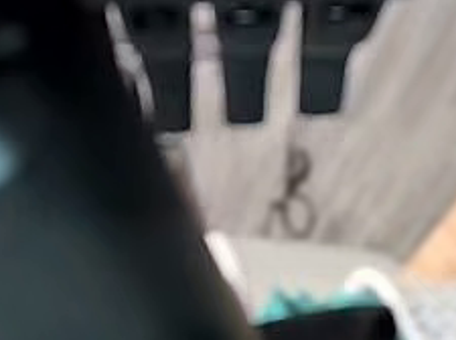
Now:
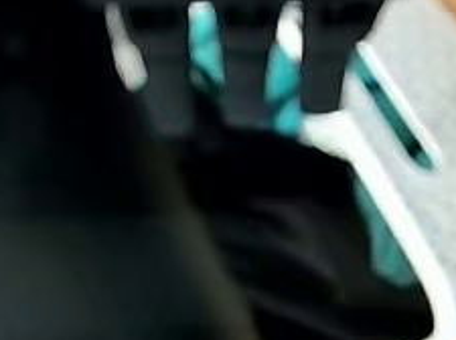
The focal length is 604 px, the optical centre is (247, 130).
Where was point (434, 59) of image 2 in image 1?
out of view
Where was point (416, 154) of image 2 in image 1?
out of view
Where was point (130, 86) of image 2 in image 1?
on the gripper
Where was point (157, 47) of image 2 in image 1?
on the gripper
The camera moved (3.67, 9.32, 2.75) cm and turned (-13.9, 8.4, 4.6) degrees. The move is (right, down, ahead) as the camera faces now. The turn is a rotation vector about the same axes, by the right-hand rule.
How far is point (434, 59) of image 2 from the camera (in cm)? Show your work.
In image 1: out of view, so can't triangulate
Depth ≈ 33.8 cm
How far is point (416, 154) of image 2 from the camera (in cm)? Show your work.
In image 1: out of view, so can't triangulate
Depth ≈ 29.5 cm
